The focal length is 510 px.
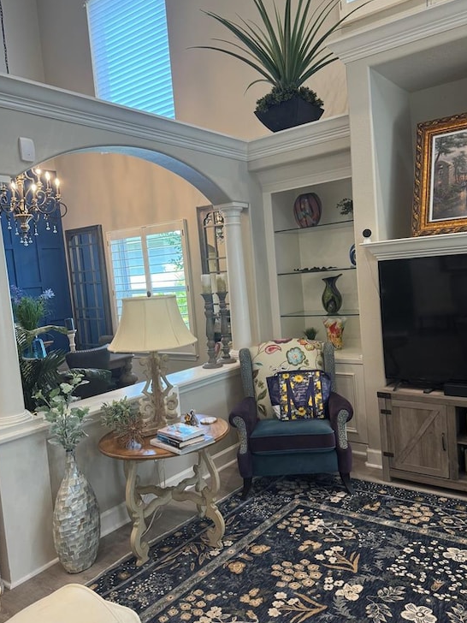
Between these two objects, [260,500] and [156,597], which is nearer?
[156,597]

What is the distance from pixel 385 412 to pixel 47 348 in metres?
5.13

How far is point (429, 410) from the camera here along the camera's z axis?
3191 millimetres

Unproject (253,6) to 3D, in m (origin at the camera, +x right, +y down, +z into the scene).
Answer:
(0.19, -2.90, 4.87)

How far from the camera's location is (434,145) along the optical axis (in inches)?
133

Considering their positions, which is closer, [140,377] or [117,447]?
[117,447]

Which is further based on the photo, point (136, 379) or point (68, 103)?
point (136, 379)

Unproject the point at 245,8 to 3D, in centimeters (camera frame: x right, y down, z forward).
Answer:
(12, -291, 492)

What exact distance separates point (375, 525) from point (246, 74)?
421 cm

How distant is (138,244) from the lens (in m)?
6.21

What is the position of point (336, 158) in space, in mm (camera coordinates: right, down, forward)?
(819, -1212, 4033)

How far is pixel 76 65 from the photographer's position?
6687 mm

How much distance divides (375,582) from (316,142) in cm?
305

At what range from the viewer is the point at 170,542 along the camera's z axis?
2.95 metres

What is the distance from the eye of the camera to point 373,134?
11.2 ft

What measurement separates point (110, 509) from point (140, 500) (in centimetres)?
43

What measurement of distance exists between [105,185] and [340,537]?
5.18 m

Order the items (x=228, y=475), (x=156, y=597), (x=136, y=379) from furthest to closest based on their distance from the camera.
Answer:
(x=136, y=379), (x=228, y=475), (x=156, y=597)

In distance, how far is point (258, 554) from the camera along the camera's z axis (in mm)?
2714

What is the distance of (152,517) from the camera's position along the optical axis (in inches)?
124

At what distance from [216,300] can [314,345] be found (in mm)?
1085

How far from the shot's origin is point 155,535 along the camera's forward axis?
10.00 feet

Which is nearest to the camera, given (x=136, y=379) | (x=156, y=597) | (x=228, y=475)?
(x=156, y=597)
